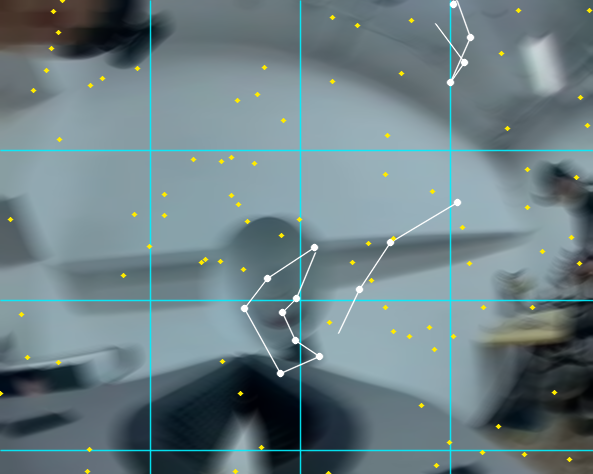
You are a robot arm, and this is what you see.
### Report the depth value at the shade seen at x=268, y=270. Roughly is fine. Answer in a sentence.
The shade seen at x=268, y=270 lies at roughly 26cm from the camera.

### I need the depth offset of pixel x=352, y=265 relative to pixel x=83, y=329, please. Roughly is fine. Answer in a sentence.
Relative to the camera, pixel x=352, y=265 is deeper than pixel x=83, y=329 by 49cm.

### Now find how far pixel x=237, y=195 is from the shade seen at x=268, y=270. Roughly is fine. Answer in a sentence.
The distance separating the shade seen at x=268, y=270 and pixel x=237, y=195 is roughly 42cm.

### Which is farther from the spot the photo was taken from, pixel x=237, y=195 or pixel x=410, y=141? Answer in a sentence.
For pixel x=237, y=195 versus pixel x=410, y=141, the deeper object is pixel x=410, y=141.

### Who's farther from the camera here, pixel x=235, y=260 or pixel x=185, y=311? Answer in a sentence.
In terms of distance to the camera, between pixel x=235, y=260 and pixel x=185, y=311 the larger belongs to pixel x=185, y=311.

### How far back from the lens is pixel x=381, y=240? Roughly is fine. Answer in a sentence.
From the look of it, pixel x=381, y=240 is 85cm from the camera.

